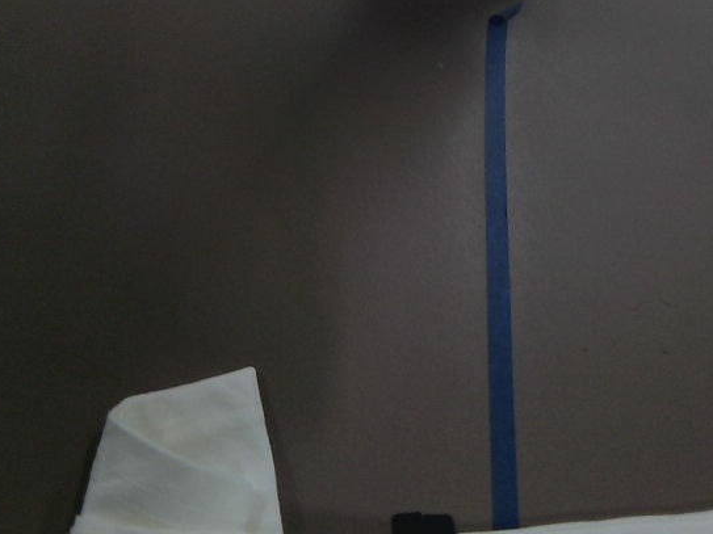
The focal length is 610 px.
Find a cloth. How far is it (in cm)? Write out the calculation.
Position in the image: (183, 465)
Edge pixels: (97, 451), (269, 451)
Size in pixels = 269 - 97 = 172 px
Actual size ~ 6.0 cm
Depth = focal length * actual size / size in pixels = 610 * 6.0 / 172 = 21.3 cm
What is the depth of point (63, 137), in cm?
26.1
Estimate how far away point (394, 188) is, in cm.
28.4
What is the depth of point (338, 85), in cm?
30.0
